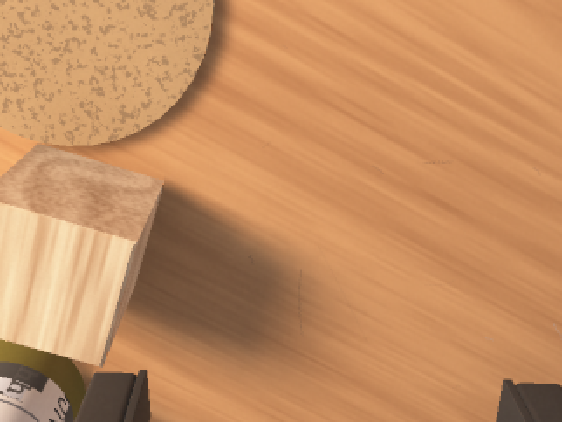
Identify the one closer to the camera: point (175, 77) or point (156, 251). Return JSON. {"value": "point (175, 77)"}
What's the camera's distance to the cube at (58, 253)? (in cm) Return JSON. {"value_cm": 17.3}
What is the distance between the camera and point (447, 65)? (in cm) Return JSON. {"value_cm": 19.6}
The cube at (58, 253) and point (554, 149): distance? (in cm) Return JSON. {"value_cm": 16.5}
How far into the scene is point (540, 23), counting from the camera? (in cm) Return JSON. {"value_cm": 19.0}
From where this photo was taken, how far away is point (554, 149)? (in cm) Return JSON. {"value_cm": 20.9}
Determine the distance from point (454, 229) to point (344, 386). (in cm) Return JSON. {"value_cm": 8.0}
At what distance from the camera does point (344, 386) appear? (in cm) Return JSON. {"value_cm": 25.4}
